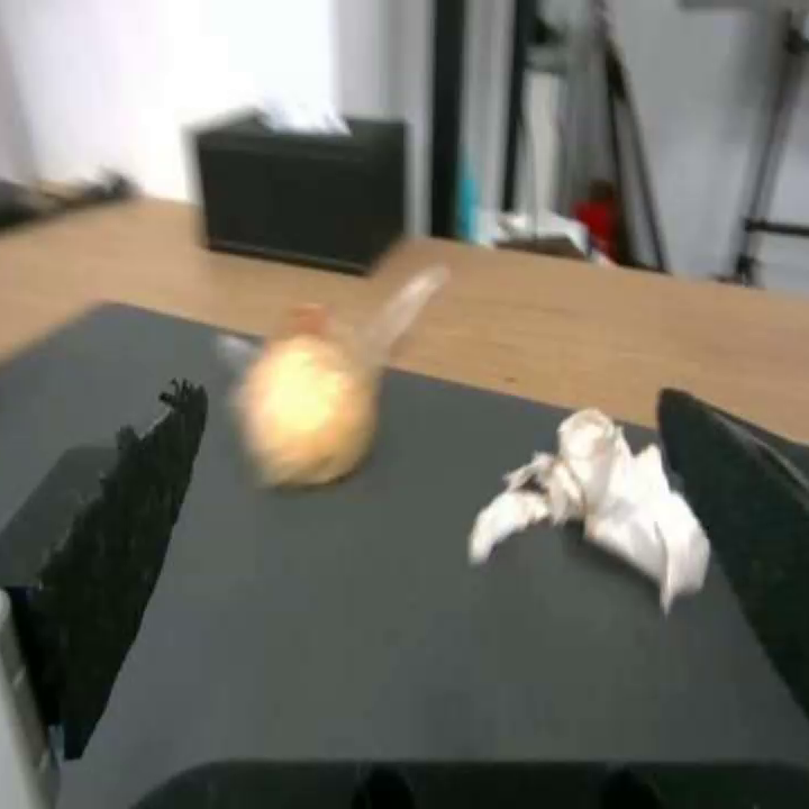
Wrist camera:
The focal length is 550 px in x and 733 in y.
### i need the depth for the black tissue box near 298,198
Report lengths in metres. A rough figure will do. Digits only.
0.56

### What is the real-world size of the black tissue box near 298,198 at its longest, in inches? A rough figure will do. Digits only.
9

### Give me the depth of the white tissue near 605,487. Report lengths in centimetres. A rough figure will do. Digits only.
27

